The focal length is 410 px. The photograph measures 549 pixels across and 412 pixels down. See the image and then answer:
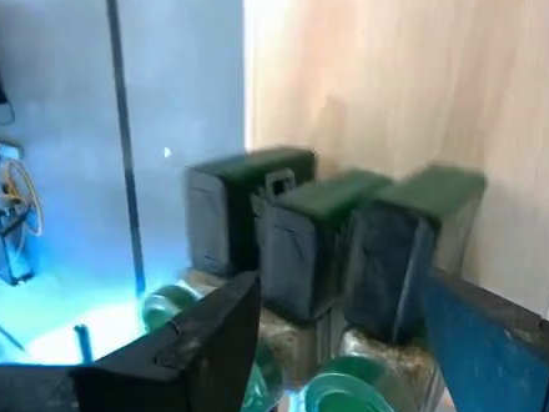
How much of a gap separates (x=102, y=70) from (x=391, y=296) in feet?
6.695

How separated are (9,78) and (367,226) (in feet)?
9.730

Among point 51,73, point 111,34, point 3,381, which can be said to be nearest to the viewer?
point 3,381

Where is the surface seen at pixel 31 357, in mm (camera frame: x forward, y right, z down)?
(3175, -1837, 1156)

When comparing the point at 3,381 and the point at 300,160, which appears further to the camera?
the point at 300,160

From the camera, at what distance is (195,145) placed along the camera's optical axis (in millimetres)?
1613

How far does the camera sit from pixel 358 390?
14.6 centimetres

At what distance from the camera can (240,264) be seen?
0.214 metres

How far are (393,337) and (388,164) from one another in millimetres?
105

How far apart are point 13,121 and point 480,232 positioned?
302.5 cm

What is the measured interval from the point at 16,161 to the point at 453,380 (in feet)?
10.209

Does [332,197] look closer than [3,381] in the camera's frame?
No

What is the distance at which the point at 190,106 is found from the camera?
62.41 inches

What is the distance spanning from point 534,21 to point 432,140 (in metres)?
0.069

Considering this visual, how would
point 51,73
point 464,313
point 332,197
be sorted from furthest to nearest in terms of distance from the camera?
1. point 51,73
2. point 332,197
3. point 464,313

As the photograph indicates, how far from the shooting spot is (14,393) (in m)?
0.036

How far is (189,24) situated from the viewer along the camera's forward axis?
149.7 centimetres

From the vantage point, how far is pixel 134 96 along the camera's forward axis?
1800mm

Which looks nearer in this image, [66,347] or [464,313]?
[464,313]

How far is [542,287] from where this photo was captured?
19.1 cm

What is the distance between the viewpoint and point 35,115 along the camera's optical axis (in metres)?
2.426

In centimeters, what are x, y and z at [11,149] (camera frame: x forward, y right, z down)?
(269.0, -165.6, -35.7)

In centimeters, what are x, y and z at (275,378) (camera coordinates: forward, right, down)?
(17.8, 0.0, 7.7)
